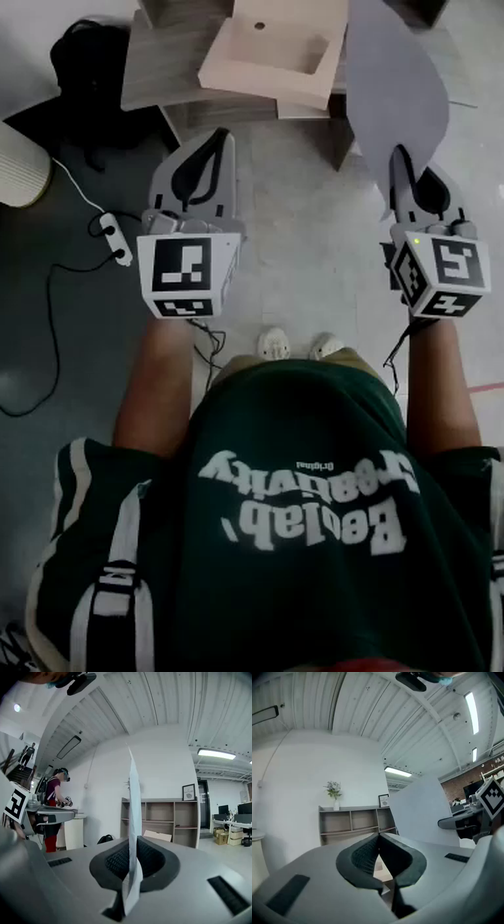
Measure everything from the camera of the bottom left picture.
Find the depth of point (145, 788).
~39.5 in
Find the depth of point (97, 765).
~64.3 in
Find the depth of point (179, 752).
~34.1 in
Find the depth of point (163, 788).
~35.1 in
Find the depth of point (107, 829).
~46.3 in
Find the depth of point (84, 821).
~58.3 in
